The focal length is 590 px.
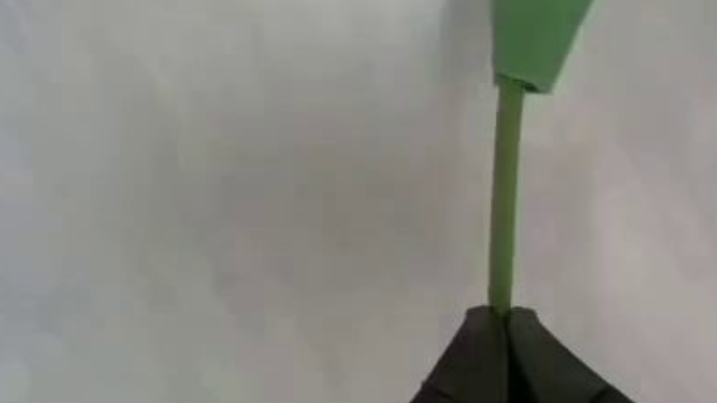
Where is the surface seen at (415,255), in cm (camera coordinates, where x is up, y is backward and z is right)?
(-1.2, -12.7, 1.3)

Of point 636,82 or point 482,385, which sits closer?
point 482,385

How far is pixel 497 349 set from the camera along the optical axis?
8.2 cm

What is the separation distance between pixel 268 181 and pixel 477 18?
0.177ft

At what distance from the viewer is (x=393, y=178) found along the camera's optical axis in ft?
0.41

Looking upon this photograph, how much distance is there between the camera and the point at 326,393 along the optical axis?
0.14 meters

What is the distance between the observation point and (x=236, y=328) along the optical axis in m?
0.13

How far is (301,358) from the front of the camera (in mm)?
134

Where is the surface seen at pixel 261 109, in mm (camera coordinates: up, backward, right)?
(18, -121, -18)

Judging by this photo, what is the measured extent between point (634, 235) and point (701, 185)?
0.02 m

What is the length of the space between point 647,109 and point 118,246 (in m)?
0.12

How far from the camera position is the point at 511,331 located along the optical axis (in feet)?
0.29

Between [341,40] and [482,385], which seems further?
[341,40]

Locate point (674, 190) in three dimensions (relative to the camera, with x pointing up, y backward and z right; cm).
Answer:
(0.3, -12.5, 7.2)

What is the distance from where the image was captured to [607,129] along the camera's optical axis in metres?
0.12

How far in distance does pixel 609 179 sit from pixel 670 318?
0.131ft

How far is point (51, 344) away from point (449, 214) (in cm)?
9.0

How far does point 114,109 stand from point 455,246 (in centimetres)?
7.3

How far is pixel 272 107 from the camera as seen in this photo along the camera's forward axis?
12.1 centimetres

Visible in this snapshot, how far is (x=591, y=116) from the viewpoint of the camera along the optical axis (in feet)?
0.40

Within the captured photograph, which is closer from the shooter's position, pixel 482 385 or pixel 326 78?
pixel 482 385
